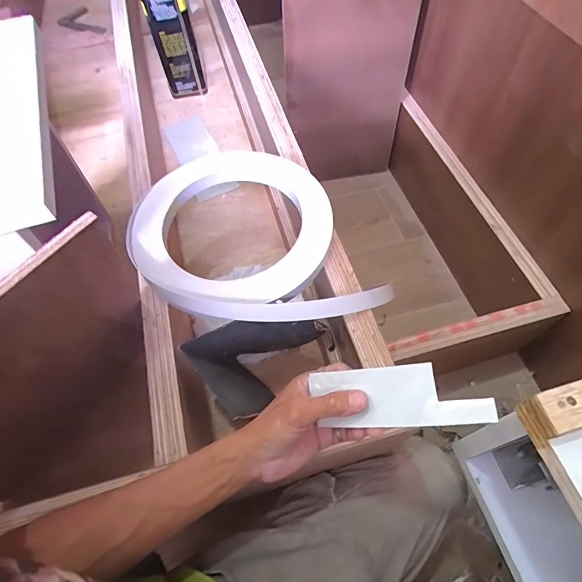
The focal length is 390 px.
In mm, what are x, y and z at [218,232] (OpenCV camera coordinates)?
(-137, -111, 736)

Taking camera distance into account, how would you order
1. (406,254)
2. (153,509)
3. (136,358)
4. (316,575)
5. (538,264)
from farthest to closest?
(406,254) > (538,264) > (136,358) > (316,575) > (153,509)

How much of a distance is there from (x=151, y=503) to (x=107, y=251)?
0.230 meters

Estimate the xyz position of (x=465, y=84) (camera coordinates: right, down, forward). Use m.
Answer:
(0.380, -0.448, 0.845)

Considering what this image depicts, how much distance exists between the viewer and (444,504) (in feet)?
1.646

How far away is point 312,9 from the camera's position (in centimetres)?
85.1

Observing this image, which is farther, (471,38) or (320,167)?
(320,167)

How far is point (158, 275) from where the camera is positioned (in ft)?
1.608

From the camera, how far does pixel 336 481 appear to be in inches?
19.79

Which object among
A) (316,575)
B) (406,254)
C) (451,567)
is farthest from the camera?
(406,254)

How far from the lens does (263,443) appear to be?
1.117 ft

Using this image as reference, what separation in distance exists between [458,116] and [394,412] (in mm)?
810

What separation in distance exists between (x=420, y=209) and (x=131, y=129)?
25.75 inches

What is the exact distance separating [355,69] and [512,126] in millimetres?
407

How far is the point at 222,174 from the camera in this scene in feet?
1.896

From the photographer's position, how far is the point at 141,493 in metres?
0.343

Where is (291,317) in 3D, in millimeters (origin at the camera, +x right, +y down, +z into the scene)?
(1, 30, 434)

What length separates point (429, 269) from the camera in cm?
100.3

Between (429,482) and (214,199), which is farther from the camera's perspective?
(214,199)

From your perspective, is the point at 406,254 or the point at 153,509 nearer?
the point at 153,509

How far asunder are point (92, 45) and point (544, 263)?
1.303m

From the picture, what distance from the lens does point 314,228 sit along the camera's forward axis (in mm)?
503

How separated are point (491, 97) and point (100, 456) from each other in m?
0.969
